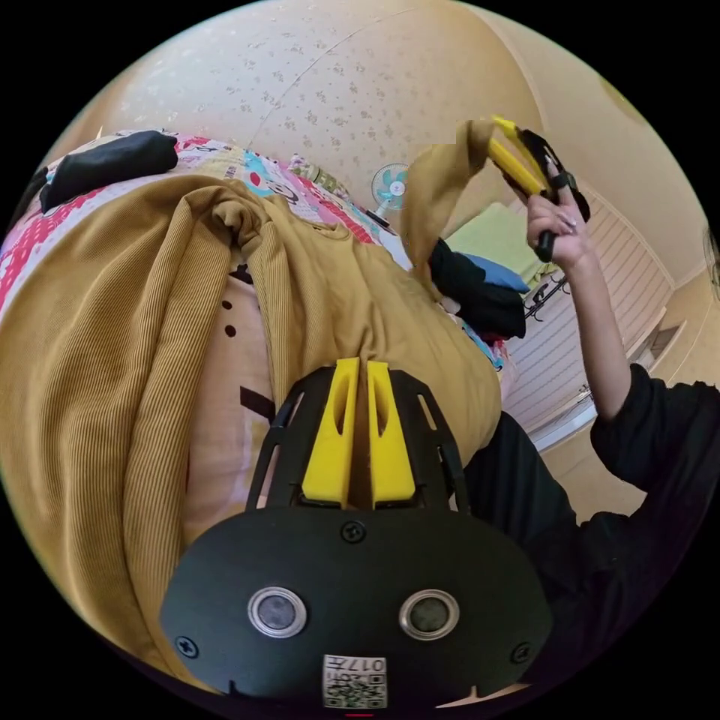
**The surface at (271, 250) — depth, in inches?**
Estimated at 6.0 inches.

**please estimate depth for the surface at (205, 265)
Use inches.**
Somewhere near 4.3 inches.

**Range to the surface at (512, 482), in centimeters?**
Roughly 31.9 centimeters from the viewpoint.

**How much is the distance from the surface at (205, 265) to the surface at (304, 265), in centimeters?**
It's about 8.8 centimeters.

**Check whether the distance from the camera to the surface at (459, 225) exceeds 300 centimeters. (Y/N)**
N.

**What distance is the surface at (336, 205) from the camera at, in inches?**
It's about 30.6 inches away.

